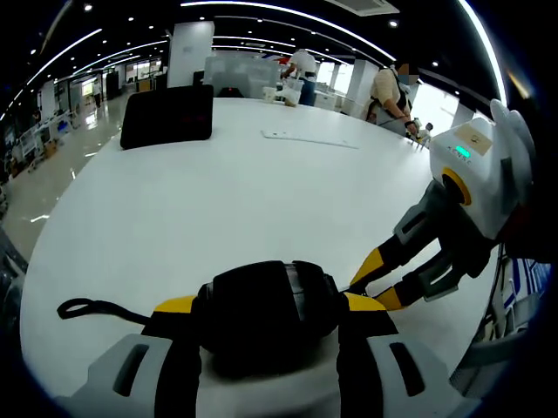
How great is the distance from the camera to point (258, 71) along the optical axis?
92.2 centimetres

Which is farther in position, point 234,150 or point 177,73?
point 177,73

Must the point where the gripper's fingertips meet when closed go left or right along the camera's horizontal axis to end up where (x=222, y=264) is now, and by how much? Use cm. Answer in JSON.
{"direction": "left", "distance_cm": 5.6}

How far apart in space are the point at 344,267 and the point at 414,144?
152.8 cm

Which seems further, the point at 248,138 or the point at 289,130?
the point at 289,130

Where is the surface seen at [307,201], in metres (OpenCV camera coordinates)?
(0.049, -0.016, 0.275)

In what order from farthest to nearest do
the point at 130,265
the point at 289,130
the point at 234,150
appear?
the point at 289,130
the point at 234,150
the point at 130,265

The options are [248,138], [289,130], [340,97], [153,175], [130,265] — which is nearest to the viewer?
[130,265]

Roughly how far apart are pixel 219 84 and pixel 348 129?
0.795m

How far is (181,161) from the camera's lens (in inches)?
11.73

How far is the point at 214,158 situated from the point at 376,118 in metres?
1.461

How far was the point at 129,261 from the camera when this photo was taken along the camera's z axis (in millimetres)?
146

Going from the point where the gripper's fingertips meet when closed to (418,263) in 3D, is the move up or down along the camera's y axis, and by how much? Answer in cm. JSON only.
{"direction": "down", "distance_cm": 2.3}

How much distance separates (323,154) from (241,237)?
319mm

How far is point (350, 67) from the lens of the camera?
4534 mm

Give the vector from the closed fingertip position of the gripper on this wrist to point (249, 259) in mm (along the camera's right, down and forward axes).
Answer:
(-30, -10, 71)

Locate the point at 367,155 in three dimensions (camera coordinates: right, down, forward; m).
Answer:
(0.292, -0.178, 0.510)

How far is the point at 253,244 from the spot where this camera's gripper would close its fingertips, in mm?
93

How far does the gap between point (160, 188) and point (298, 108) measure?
2.776ft

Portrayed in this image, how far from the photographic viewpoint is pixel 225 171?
0.973 feet

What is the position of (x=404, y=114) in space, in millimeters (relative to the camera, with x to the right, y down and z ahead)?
(1142, -856, 1150)

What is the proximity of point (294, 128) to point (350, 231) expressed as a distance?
421 millimetres

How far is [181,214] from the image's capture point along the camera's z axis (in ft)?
0.690

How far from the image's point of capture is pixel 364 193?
327 mm

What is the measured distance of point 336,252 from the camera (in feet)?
0.702

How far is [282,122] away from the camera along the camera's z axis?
57.1 cm

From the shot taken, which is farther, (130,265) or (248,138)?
(248,138)
